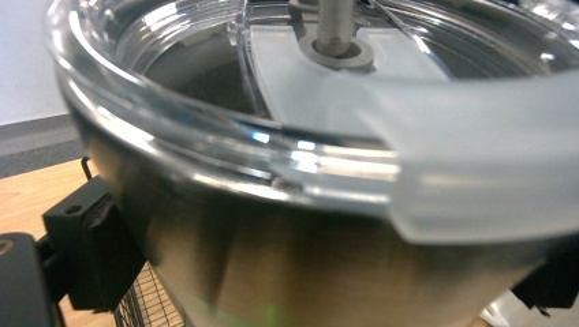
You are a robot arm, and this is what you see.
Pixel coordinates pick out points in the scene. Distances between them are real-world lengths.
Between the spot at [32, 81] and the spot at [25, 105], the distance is 13.1 cm.
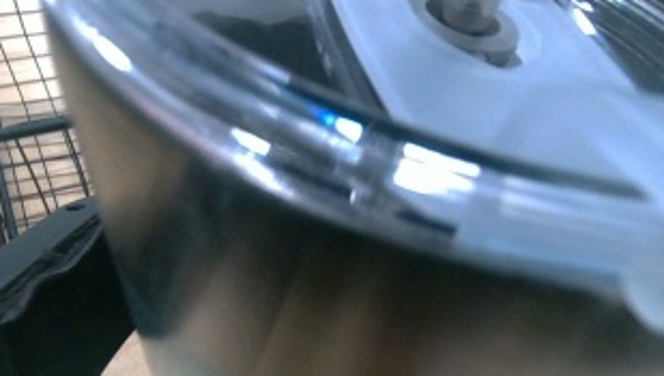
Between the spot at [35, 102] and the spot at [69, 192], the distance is 7.7 cm.
